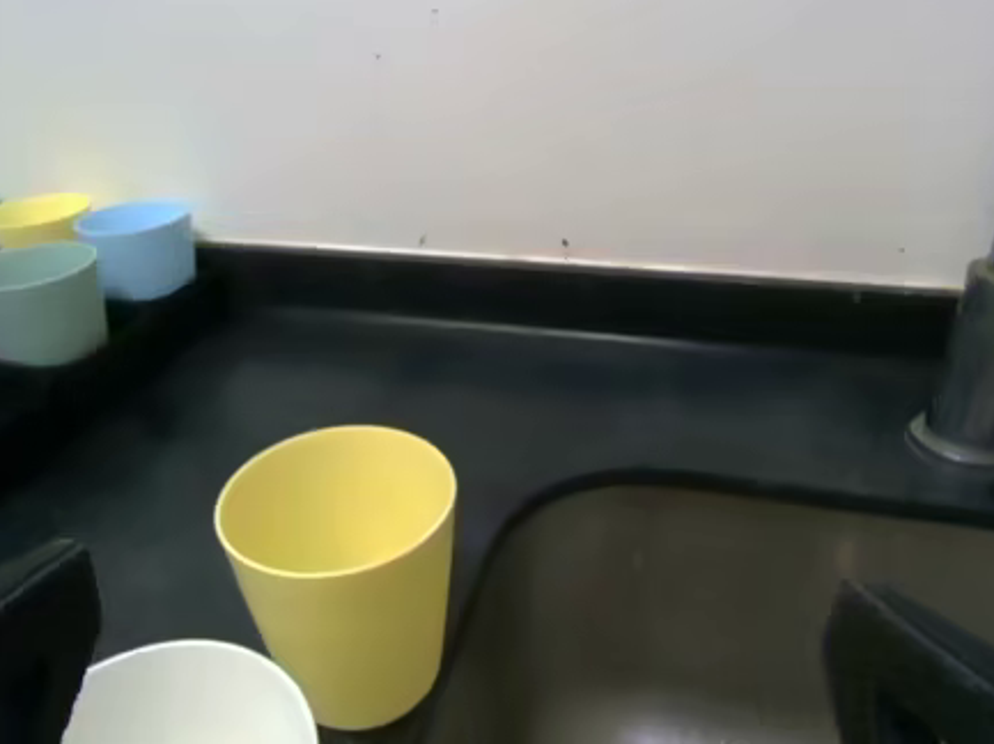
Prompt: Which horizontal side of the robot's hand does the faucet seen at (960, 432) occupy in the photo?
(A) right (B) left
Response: (A) right

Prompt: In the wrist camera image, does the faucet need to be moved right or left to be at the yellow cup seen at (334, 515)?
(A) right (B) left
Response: (B) left

